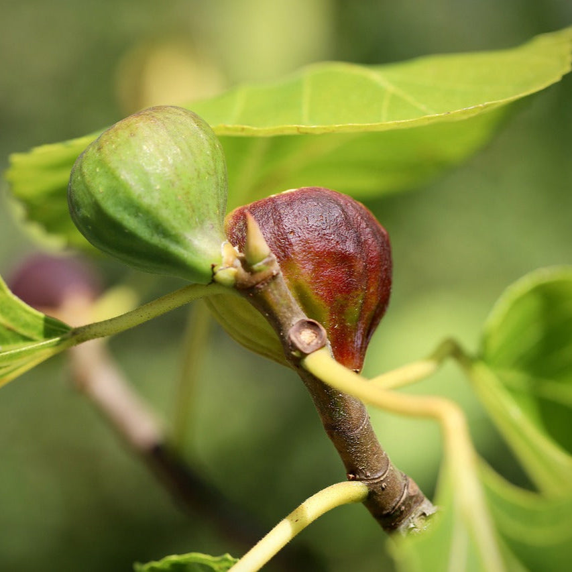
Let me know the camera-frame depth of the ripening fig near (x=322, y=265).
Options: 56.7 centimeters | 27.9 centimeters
27.9 centimeters
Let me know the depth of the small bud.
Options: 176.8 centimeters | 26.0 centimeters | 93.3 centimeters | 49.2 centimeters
26.0 centimeters
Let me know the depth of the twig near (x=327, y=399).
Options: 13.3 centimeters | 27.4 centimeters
27.4 centimeters
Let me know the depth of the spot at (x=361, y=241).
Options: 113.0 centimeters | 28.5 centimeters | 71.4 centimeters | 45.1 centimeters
28.5 centimeters
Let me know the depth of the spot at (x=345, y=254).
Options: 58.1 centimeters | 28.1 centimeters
28.1 centimeters
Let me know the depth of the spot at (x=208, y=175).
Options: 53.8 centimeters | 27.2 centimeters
27.2 centimeters
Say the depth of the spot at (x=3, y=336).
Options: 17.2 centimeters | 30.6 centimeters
30.6 centimeters
